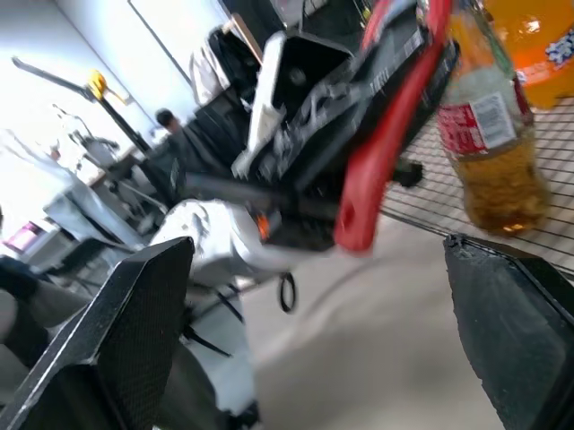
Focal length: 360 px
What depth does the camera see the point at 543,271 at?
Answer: 6.8 centimetres
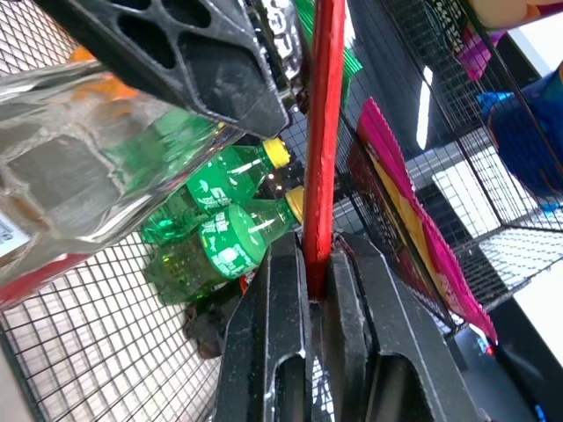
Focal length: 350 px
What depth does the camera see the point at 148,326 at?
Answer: 27.7 centimetres
